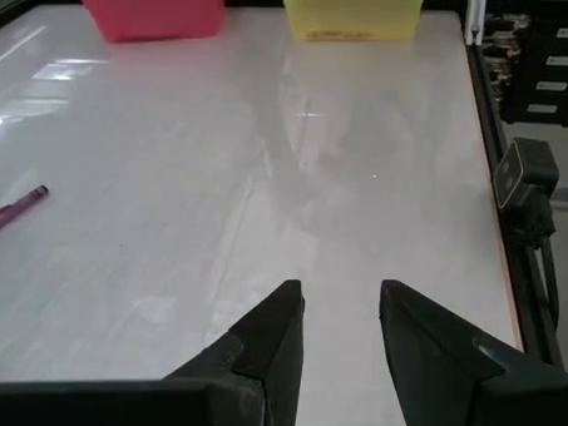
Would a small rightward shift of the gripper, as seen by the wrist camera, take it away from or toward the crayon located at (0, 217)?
Away from
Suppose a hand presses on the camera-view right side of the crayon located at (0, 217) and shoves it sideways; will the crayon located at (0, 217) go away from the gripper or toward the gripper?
Away from the gripper
